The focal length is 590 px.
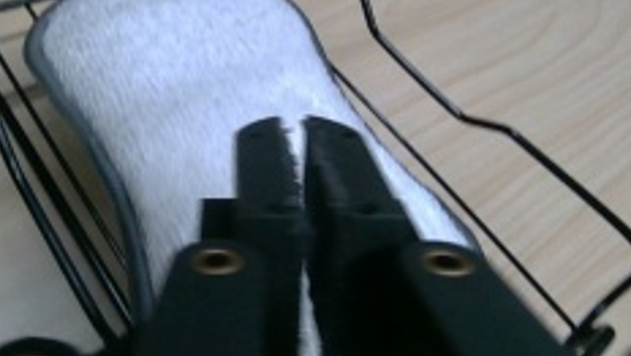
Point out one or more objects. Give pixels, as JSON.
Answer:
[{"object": "black wire rack", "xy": [482, 126]}]

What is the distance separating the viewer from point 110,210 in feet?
0.649

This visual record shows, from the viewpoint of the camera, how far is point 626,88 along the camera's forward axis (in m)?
0.341

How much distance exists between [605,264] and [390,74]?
0.393 ft

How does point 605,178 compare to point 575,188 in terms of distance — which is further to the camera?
point 605,178

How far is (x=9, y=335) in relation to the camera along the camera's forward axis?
165mm

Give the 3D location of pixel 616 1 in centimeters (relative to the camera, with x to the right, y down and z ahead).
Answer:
(19.1, -11.4, 39.5)

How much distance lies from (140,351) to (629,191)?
0.285 m

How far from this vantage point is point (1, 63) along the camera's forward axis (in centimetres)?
20.9

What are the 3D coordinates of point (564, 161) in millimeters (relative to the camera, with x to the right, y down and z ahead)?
(113, -8, 289)

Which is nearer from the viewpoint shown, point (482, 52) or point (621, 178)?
point (621, 178)

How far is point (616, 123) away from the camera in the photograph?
31.9 centimetres

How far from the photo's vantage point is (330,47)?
280 mm

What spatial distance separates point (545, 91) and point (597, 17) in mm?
96

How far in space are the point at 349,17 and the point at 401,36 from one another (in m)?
0.028

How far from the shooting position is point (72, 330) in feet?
0.563

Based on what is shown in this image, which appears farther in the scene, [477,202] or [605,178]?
[605,178]

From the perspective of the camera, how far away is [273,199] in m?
0.085
